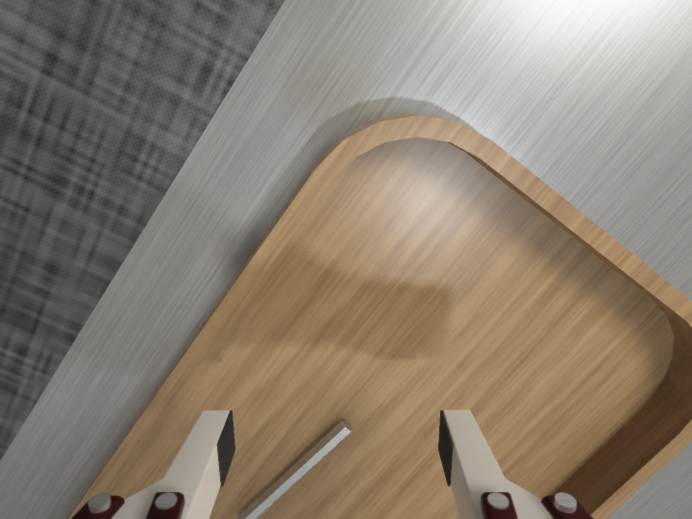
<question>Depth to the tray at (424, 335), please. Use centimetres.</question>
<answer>19.5 cm</answer>
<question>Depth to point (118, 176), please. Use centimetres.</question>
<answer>17.9 cm</answer>
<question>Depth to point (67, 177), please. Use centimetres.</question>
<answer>17.9 cm</answer>
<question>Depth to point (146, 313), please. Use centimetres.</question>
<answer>19.4 cm</answer>
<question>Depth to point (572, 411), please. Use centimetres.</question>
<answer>20.7 cm</answer>
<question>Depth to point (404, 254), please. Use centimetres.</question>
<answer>18.5 cm</answer>
